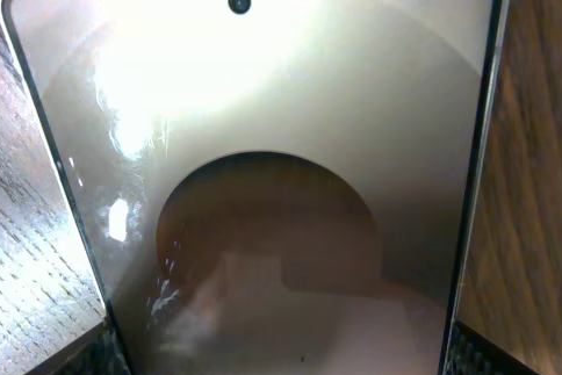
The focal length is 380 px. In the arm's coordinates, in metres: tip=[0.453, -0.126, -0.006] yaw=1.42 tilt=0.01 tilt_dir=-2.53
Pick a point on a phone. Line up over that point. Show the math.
Phone: pixel (263, 125)
Going straight down, the gripper lands at: (290, 342)
Error right in the image ≈ -0.005 m
Error up in the image ≈ 0.056 m
Image right, in the arm's axes = (cos(yaw), sin(yaw)) = (cos(1.42), sin(1.42)) = (0.150, 0.989)
Image up, in the arm's axes = (-sin(yaw), cos(yaw)) = (-0.989, 0.150)
Move = error right × image right + error up × image up = -0.005 × (0.150, 0.989) + 0.056 × (-0.989, 0.150) = (-0.056, 0.003) m
New position = tip + move = (0.453, -0.126) + (-0.056, 0.003) = (0.397, -0.123) m
Length of the move = √((-0.056)² + 0.003²) = 0.056 m
Lined up before the move (within 0.02 m)? 0.056 ≥ 0.02, so no
